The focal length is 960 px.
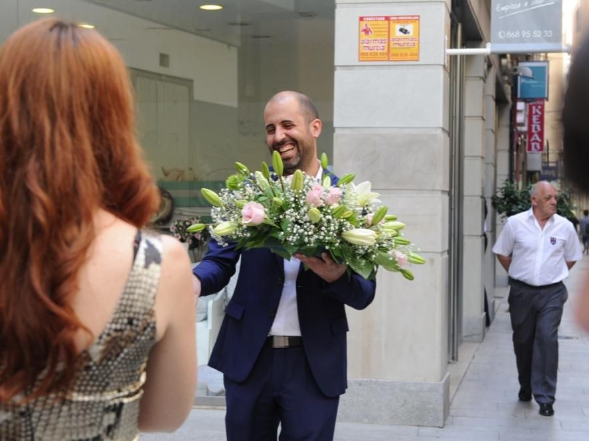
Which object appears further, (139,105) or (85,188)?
(139,105)

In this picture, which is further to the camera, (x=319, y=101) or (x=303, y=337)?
(x=319, y=101)

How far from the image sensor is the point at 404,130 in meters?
7.37

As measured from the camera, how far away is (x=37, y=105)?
1.93m

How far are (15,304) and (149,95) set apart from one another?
6.50 metres

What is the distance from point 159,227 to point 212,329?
0.99 m

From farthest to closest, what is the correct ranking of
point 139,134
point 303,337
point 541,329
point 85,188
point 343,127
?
point 541,329 > point 343,127 > point 303,337 > point 139,134 > point 85,188

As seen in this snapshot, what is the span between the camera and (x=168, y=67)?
8.32 metres

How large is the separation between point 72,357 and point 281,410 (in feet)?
7.81

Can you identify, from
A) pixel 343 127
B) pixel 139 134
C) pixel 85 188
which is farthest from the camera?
pixel 343 127

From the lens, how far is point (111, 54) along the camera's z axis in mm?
2022

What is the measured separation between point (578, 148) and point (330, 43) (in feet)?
22.4

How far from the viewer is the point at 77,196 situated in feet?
6.33

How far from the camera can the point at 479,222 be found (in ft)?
41.8

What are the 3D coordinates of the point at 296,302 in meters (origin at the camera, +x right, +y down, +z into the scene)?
(0.01, 0.36, 4.17)

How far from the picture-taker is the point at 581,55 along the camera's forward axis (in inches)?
46.9

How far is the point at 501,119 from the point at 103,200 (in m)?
18.7

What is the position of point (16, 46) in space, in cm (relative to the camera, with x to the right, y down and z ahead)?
(-57, -36, 197)

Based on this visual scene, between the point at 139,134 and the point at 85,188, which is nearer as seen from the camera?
the point at 85,188

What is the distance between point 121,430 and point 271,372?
2.11 metres

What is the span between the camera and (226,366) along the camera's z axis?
421 cm

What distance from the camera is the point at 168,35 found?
836 cm

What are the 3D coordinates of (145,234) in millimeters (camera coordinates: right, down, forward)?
(-322, 30, 2063)
